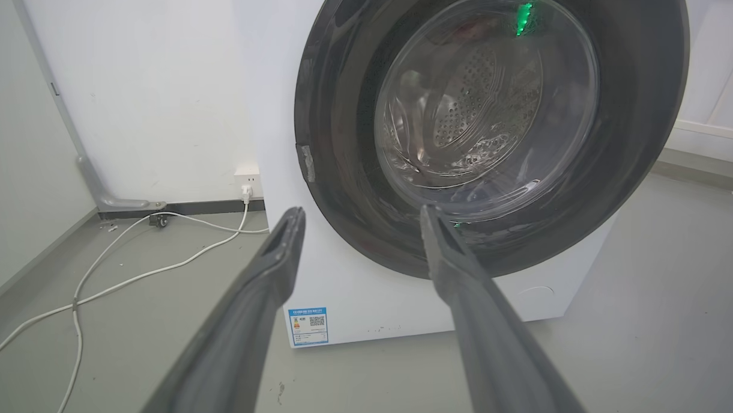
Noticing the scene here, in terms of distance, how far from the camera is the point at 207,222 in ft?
3.552

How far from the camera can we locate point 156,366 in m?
0.614

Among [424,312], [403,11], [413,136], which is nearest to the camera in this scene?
[403,11]

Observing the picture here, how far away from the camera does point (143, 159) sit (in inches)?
38.36

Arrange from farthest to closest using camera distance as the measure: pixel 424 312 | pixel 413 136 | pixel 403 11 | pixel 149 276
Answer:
pixel 149 276
pixel 424 312
pixel 413 136
pixel 403 11

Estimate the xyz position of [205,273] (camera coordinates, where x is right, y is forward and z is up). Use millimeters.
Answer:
(-471, 862, -194)

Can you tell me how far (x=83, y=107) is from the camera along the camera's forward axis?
0.845 meters

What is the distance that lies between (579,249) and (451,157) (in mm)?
329

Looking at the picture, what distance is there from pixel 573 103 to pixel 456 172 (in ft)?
0.617

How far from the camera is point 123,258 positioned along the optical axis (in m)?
0.913

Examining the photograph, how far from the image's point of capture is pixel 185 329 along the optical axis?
2.264ft

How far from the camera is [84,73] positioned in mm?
792

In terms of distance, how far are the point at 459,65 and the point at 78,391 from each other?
920 millimetres

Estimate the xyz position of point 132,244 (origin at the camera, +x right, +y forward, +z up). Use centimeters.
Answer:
(-78.0, 96.9, -12.6)

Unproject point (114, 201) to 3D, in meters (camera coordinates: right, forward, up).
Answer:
(-0.886, 1.016, 0.016)

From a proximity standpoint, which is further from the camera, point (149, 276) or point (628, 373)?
point (149, 276)

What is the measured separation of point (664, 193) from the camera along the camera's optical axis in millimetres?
1188

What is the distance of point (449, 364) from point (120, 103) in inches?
44.94

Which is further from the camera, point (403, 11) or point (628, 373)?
point (628, 373)

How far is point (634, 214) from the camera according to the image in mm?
1057

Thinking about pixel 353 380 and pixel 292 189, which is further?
pixel 353 380

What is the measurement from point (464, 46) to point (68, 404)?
938 millimetres

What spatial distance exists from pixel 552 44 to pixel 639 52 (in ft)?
0.320
